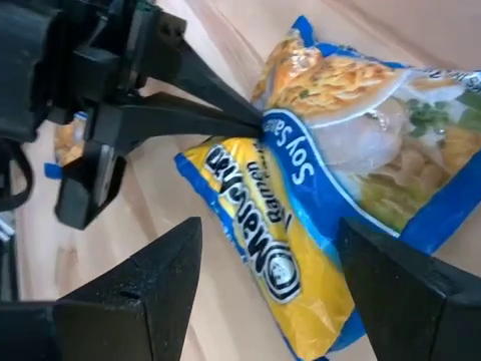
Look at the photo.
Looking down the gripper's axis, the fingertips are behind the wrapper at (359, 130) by 0.026 metres.
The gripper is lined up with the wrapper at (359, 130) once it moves 0.031 metres right and 0.030 metres up.
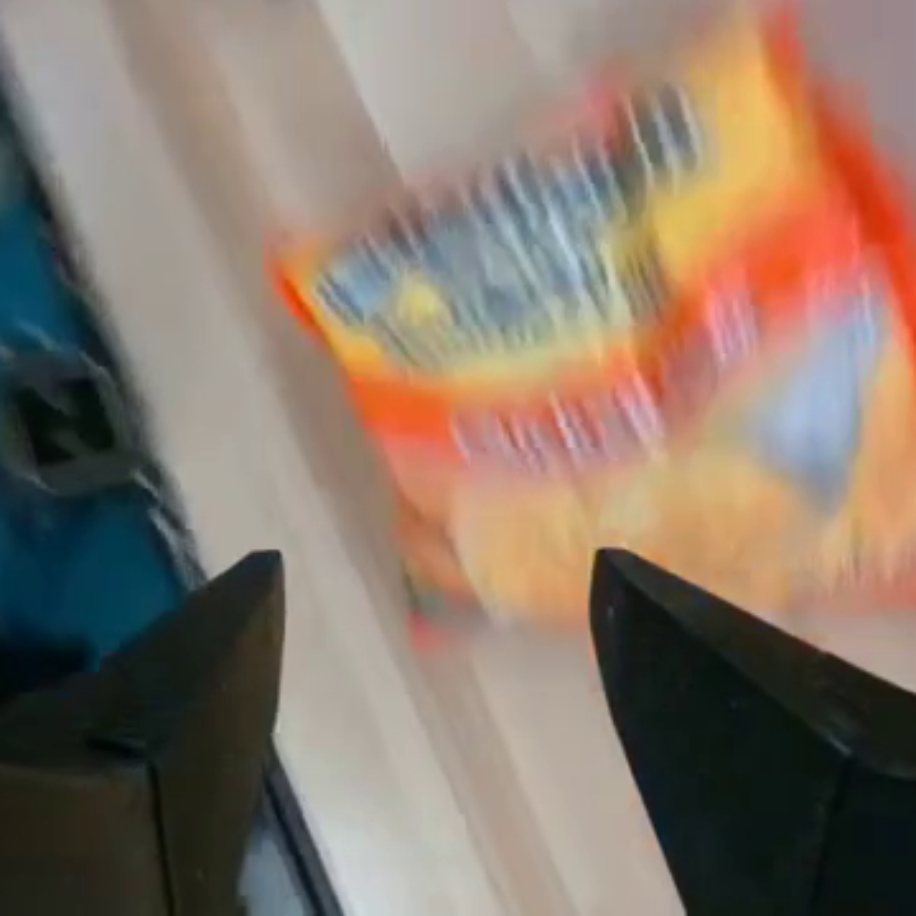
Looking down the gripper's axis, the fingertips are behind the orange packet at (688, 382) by 0.061 metres.
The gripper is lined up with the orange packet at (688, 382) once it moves 0.048 metres right and 0.012 metres up.
